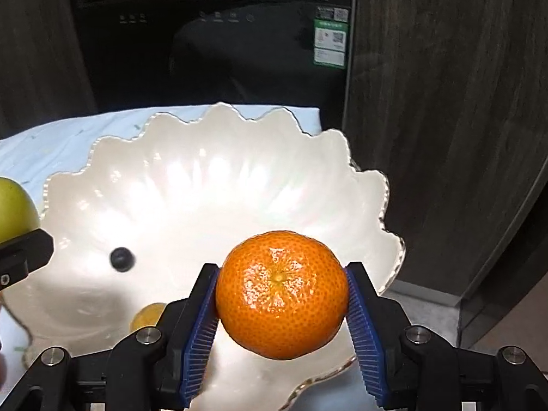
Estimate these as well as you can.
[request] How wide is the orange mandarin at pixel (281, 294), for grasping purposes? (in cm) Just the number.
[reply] 4.2
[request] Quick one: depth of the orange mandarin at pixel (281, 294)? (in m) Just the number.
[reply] 0.094
